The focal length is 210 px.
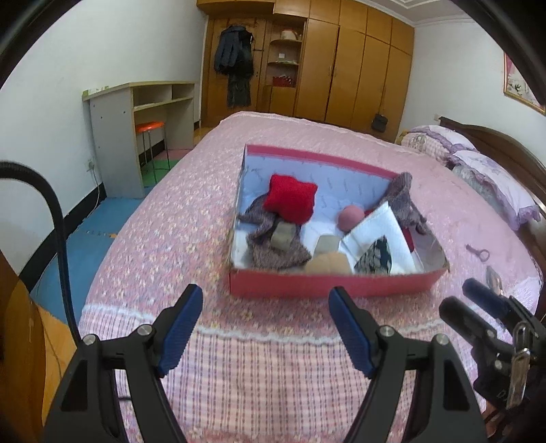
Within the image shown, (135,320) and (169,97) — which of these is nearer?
(135,320)

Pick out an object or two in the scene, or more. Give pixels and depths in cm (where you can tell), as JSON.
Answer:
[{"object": "pink ball", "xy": [350, 218], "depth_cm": 26.0}, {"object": "red cardboard box", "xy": [328, 285]}, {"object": "pink patterned bedspread", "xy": [239, 358], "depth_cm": 15.9}, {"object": "beige sock", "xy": [328, 264], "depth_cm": 19.3}, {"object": "desk", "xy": [116, 142], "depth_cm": 92.6}, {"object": "white cloth", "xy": [375, 228], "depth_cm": 22.0}]

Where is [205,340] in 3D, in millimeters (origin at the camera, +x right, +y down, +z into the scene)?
(-52, 97, 166)

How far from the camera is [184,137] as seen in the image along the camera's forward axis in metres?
1.873

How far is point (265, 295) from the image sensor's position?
0.197 meters

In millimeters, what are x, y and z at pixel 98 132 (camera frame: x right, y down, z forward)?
(-996, -614, 863)

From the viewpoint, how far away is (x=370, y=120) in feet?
7.504

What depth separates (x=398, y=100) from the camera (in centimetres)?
202.6

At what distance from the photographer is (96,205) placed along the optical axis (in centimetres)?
107.2

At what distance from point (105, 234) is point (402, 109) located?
11.625 ft

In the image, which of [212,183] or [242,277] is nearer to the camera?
[242,277]

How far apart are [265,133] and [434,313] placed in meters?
0.755

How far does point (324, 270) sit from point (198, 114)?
335.8 centimetres

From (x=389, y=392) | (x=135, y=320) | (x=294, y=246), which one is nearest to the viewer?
(x=389, y=392)

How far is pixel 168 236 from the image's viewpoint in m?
0.241

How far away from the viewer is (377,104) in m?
2.126

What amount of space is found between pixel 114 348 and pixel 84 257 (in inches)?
43.75

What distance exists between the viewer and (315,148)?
63.8 centimetres
